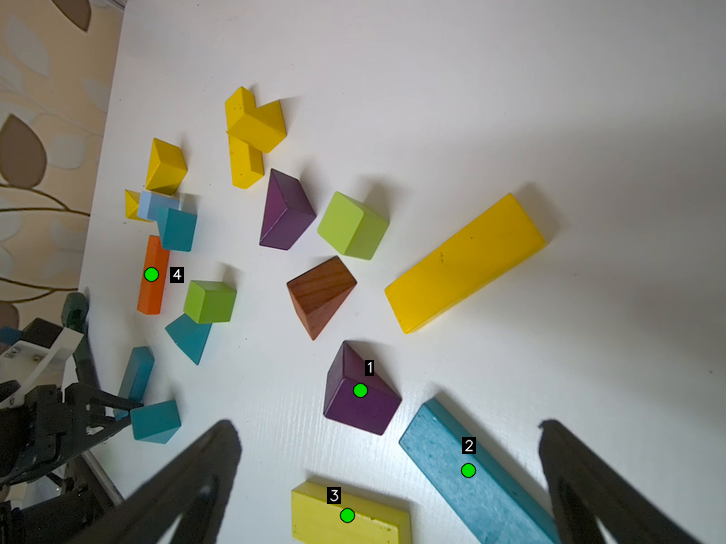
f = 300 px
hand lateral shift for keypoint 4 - 11 inches to the left
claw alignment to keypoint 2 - 2 inches to the right and 3 inches down
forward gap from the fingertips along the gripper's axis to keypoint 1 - 3 inches
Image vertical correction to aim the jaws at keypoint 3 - down
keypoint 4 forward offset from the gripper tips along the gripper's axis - 10 inches
